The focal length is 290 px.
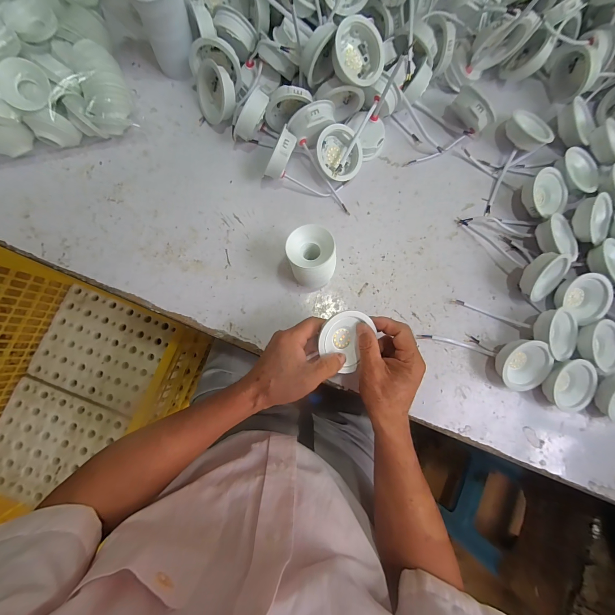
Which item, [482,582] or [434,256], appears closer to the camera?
[434,256]

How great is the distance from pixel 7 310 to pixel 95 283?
824 mm

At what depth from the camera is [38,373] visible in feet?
3.35

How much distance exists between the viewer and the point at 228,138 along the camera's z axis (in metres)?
0.44

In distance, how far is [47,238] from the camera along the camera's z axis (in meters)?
0.41

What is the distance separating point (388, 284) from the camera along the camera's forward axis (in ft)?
1.38

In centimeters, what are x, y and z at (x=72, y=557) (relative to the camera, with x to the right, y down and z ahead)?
(-17.6, 18.8, 21.8)

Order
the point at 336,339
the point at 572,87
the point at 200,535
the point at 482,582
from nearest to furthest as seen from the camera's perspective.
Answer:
1. the point at 200,535
2. the point at 336,339
3. the point at 572,87
4. the point at 482,582

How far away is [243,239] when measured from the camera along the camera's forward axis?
418mm

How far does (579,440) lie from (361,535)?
330 millimetres

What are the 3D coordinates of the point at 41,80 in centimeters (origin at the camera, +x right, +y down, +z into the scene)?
(-33.2, -28.3, 36.2)

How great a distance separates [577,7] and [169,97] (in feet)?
2.00

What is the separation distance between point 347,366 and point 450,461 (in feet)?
3.42

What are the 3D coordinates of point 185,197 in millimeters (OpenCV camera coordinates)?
(-178, -159, 421)

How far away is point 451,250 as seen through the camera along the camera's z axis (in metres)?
0.43

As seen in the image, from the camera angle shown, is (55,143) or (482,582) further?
(482,582)

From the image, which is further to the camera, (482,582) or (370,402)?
(482,582)

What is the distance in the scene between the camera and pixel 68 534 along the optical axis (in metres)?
0.23

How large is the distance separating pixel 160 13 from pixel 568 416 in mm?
762

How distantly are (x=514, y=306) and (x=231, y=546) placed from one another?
45.6 cm

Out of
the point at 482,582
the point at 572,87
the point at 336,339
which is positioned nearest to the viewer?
the point at 336,339

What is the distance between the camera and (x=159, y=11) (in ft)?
1.22

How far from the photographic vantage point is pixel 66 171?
418mm
